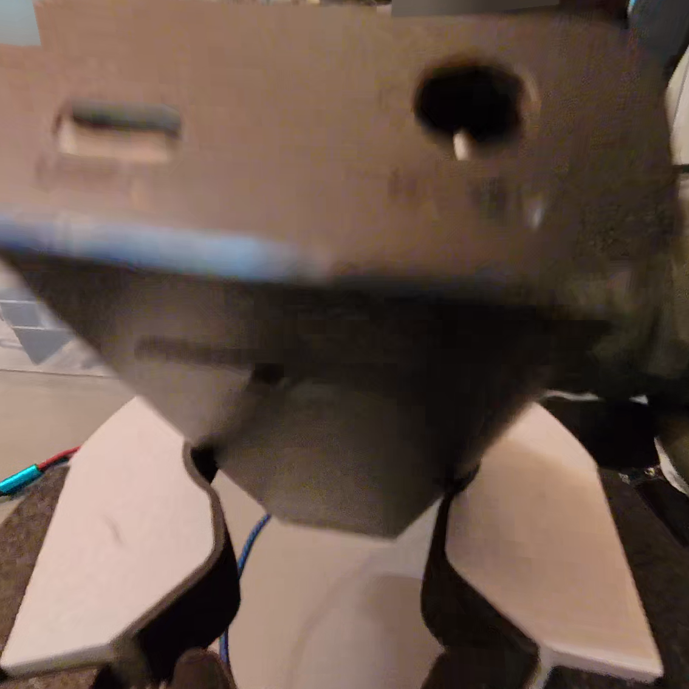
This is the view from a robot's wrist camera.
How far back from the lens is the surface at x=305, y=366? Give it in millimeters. 51 mm.
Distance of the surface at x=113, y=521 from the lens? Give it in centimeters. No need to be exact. 7 cm.
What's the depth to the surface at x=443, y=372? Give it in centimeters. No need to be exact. 5 cm.
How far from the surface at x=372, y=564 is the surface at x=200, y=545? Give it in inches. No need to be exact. 8 in.
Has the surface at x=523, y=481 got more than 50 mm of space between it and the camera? Yes.
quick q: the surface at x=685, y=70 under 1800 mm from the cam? No.
